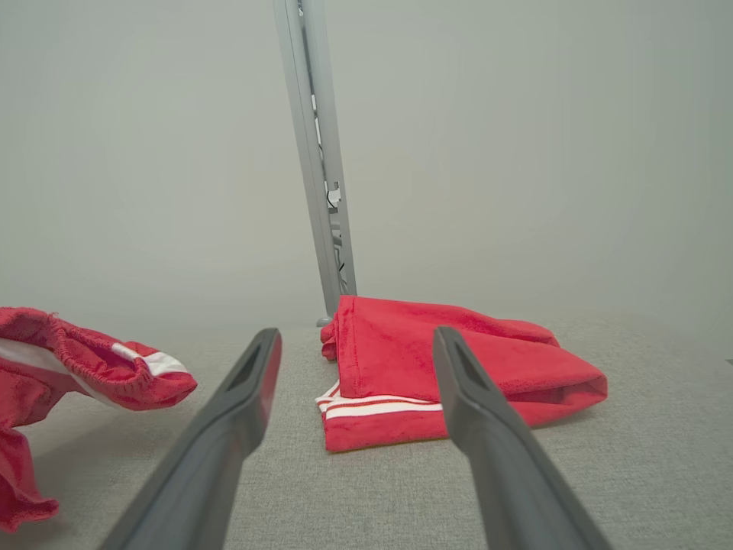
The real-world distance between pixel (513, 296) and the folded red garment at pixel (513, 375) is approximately 49.9 cm.
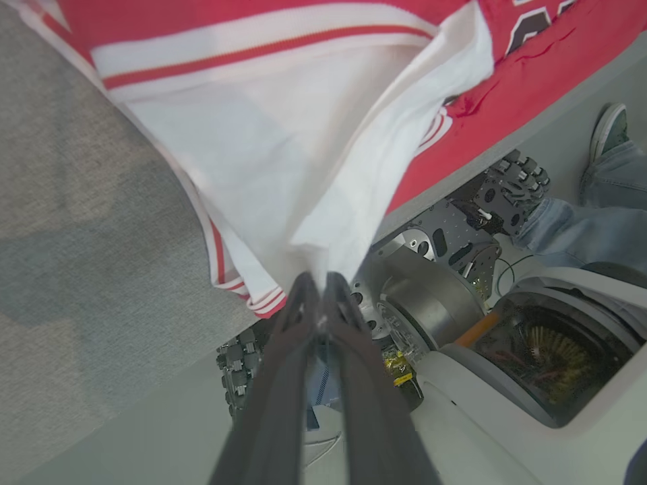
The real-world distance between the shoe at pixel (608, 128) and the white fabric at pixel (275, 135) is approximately 97.5 cm.
